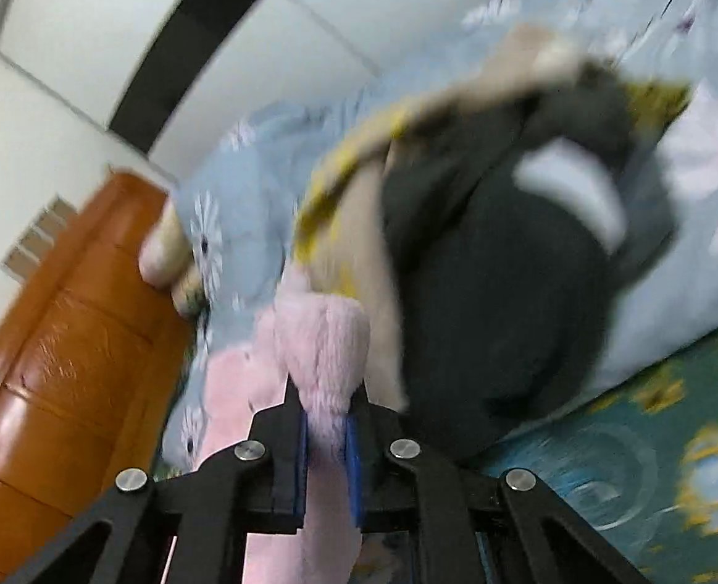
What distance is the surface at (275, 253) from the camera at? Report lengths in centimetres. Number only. 75.9
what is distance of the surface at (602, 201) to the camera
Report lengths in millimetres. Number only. 238
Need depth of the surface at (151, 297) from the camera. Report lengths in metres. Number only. 1.086
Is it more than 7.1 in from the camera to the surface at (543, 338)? Yes
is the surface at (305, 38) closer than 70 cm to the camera No
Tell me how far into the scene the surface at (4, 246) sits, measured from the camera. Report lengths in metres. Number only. 0.866
